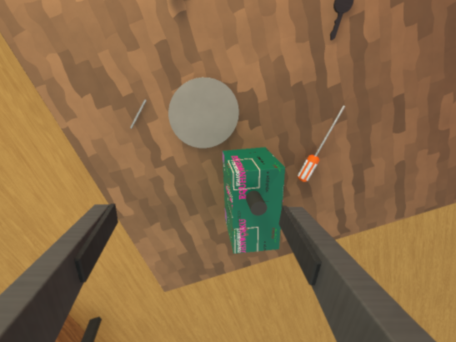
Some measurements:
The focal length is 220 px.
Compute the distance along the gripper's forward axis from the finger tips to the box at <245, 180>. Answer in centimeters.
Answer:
16.8 centimeters.
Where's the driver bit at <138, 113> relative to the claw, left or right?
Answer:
Left.
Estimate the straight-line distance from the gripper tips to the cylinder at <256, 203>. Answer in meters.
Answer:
0.182 meters.
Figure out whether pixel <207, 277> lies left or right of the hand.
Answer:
Right.
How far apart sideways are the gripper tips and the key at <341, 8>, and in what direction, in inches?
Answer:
Right 7.1 inches.
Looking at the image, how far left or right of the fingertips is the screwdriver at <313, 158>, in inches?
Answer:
Right 7.1 inches.
